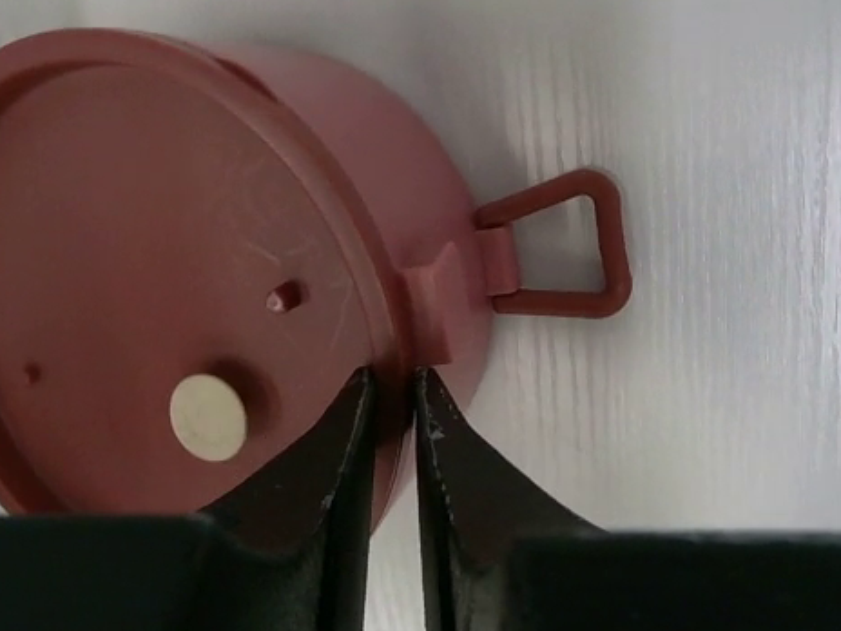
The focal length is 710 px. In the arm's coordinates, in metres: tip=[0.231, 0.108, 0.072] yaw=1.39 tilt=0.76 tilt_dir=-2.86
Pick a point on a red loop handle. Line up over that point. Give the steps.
Red loop handle: at (533, 301)
Going straight down, the gripper lands at: (479, 309)
Offset right in the image ≈ 0.016 m
Offset up in the image ≈ 0.005 m
Image right, in the arm's axes = (cos(yaw), sin(yaw)) = (cos(1.39), sin(1.39)) = (0.180, 0.984)
Image up, in the arm's axes = (-sin(yaw), cos(yaw)) = (-0.984, 0.180)
Move = offset right × image right + offset up × image up = 0.016 × (0.180, 0.984) + 0.005 × (-0.984, 0.180) = (-0.002, 0.017) m
Goal = tip + move = (0.231, 0.108) + (-0.002, 0.017) = (0.229, 0.125) m
Length of the move = √((-0.002)² + 0.017²) = 0.017 m
Already lined up (within 0.02 m)? 0.017 < 0.02, so yes
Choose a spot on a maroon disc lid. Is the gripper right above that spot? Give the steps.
Maroon disc lid: at (151, 283)
Going straight down, the gripper lands at: (479, 309)
Offset right in the image ≈ -0.064 m
Offset up in the image ≈ 0.014 m
Image right, in the arm's axes = (cos(yaw), sin(yaw)) = (cos(1.39), sin(1.39)) = (0.180, 0.984)
Image up, in the arm's axes = (-sin(yaw), cos(yaw)) = (-0.984, 0.180)
Move = offset right × image right + offset up × image up = -0.064 × (0.180, 0.984) + 0.014 × (-0.984, 0.180) = (-0.025, -0.060) m
Goal = tip + move = (0.231, 0.108) + (-0.025, -0.060) = (0.206, 0.048) m
Length of the move = √((-0.025)² + (-0.060)²) = 0.065 m
Lined up (within 0.02 m)? 0.065 ≥ 0.02, so no
